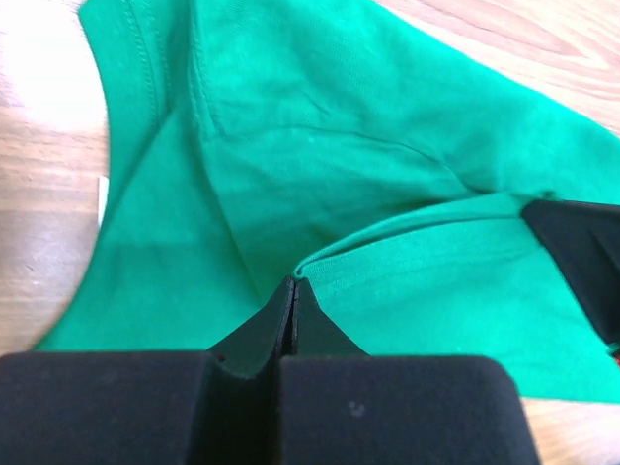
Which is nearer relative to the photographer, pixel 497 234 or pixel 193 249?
pixel 193 249

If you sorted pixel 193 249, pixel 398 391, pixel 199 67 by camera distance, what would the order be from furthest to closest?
1. pixel 193 249
2. pixel 199 67
3. pixel 398 391

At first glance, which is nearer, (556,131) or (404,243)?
(404,243)

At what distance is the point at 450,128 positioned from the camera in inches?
8.16

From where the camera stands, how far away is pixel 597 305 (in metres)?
0.187

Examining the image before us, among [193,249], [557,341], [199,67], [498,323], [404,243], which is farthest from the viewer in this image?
[557,341]

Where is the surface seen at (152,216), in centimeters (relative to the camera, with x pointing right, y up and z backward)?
(-7.2, 0.7, -17.6)

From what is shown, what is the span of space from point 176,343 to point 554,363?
1.042 feet

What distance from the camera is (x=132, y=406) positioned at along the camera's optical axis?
0.101ft

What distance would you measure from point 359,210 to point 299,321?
0.123 meters

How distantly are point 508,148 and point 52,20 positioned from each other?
24.0 cm

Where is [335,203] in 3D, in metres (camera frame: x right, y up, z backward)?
(0.013, 0.015, -0.205)

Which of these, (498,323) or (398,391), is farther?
(498,323)

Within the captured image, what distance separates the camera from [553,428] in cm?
37.5

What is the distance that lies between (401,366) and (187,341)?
185 mm

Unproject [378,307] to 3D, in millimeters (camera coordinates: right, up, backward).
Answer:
(42, -46, -237)

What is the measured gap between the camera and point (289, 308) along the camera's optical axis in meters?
0.111

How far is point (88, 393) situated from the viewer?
0.103 feet

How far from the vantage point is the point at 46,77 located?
6.14 inches

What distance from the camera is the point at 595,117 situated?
28.5cm

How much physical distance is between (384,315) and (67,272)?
0.175 meters

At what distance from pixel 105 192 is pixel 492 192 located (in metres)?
0.218

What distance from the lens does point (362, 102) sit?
185 millimetres
